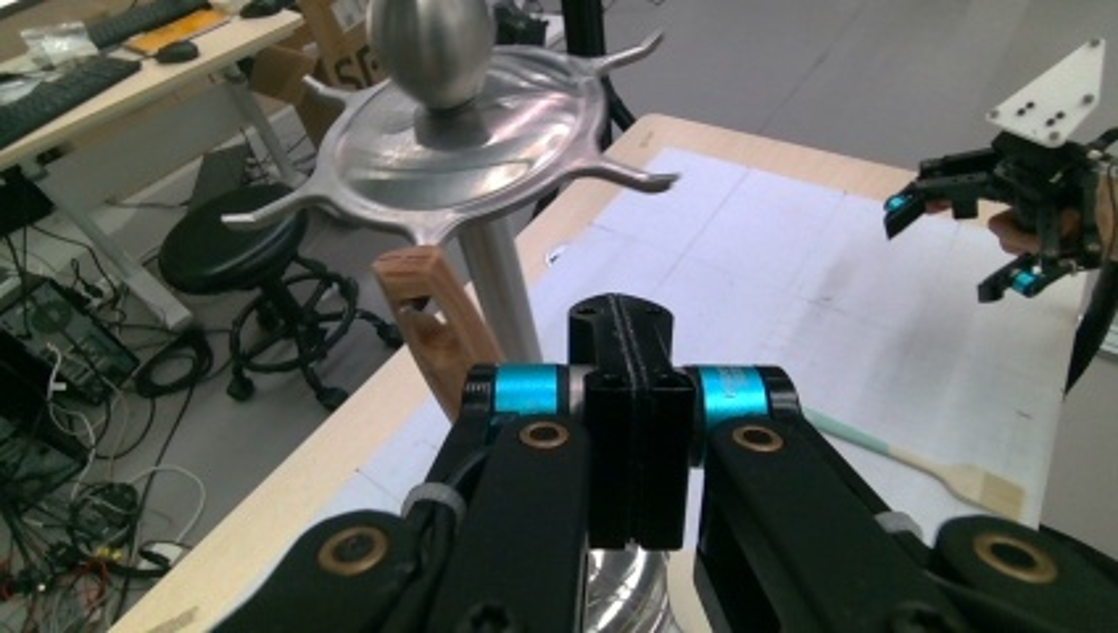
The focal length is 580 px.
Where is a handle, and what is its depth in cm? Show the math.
Location: (449, 338)
Edge pixels: (408, 343), (472, 307)
Size in pixels = sqrt((472 - 408)^2 + (343 - 307)^2) = 73 px
True size ≈ 1.8 cm
Distance from the camera = focal length * true size / size in pixels = 580 * 1.8 / 73 = 14.3 cm
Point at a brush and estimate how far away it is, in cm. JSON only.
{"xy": [984, 489], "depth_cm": 44.8}
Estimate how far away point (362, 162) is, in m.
0.156
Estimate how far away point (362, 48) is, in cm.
158.5
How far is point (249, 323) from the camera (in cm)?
154.8
